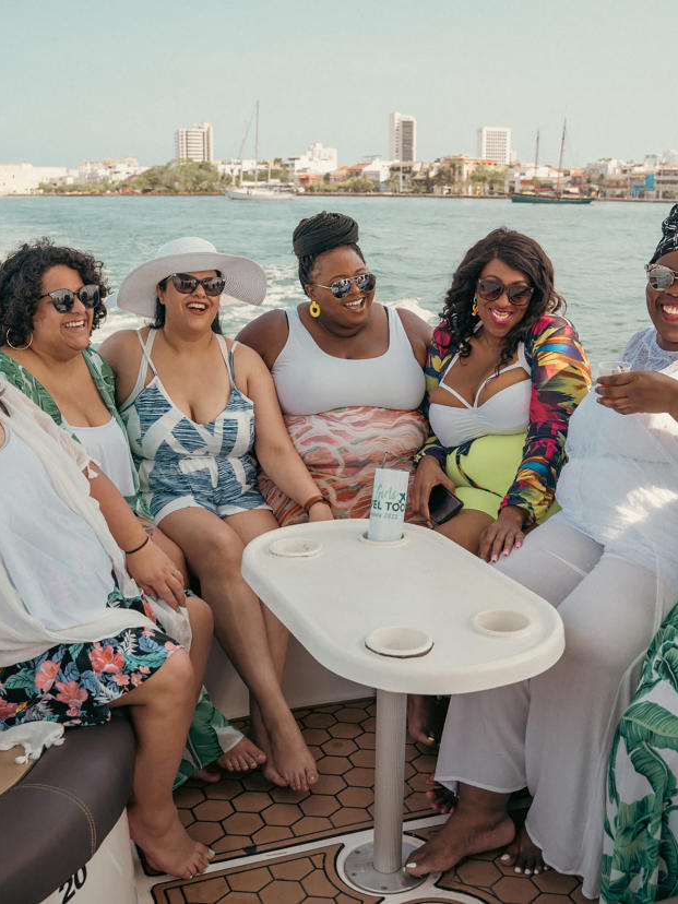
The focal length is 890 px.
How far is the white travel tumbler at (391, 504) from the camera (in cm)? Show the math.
Opposite edges: (391, 468), (383, 541)
Physical span ≈ 17.0 cm
Apparent span = √((391 − 383)² + (541 − 468)²) = 73 px
Distance from the camera = focal length × physical span / apparent span = 890 × 17.0 / 73 = 207.3 cm
